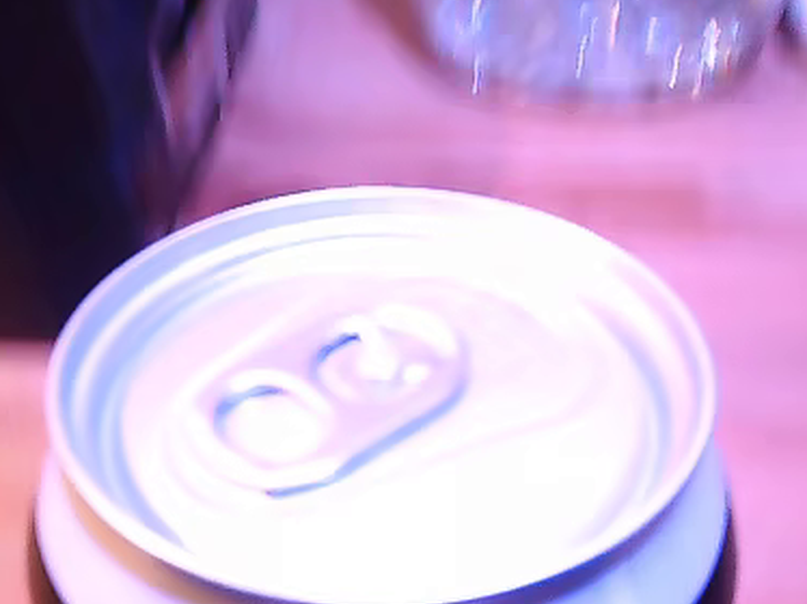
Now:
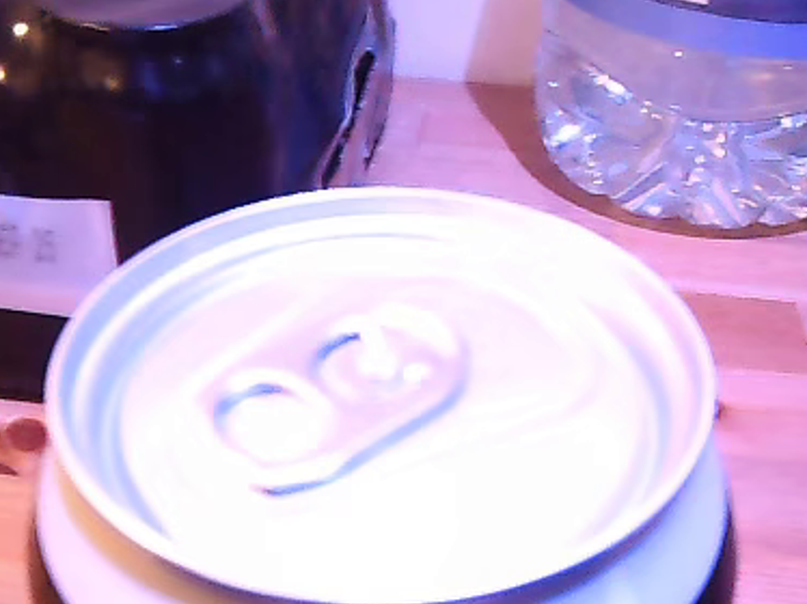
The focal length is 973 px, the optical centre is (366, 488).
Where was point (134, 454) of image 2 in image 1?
moved
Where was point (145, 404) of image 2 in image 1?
moved
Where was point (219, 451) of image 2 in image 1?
moved
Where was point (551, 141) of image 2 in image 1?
[433, 16]
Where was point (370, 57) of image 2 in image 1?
out of view
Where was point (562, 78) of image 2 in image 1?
out of view
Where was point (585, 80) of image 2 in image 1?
out of view
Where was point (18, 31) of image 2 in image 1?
out of view
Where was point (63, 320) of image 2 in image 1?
out of view
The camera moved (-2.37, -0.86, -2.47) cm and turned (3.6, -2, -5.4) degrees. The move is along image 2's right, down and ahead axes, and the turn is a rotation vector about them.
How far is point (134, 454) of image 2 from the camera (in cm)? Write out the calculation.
Same point in image 1: it moved, so can't triangulate
Depth ≈ 8.5 cm
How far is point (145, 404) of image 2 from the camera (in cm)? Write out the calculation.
Same point in image 1: it moved, so can't triangulate
Depth ≈ 8.9 cm
